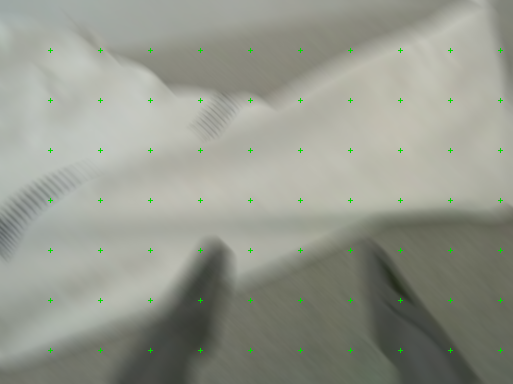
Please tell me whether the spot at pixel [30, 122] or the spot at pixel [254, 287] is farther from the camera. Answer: spot at pixel [30, 122]
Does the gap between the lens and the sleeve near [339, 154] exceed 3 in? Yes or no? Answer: yes
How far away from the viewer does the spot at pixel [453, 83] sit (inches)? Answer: 7.1
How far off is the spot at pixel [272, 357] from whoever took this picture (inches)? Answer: 5.2
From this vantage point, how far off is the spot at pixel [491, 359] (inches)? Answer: 4.5
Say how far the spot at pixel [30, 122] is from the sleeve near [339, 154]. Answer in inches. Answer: 7.6
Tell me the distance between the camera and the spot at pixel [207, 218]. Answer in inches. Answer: 6.4
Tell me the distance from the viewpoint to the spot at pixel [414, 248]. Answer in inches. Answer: 5.8
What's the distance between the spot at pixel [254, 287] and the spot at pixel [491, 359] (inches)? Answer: 3.8
